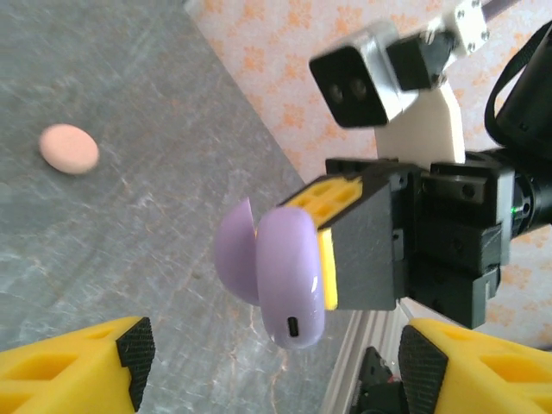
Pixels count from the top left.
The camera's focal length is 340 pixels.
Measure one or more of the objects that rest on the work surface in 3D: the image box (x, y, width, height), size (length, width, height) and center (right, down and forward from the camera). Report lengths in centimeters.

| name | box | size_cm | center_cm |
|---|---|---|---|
| pink oval object | [39, 124, 60, 51] | [5.0, 4.0, 2.1] | [-19.8, -5.1, 31.7] |

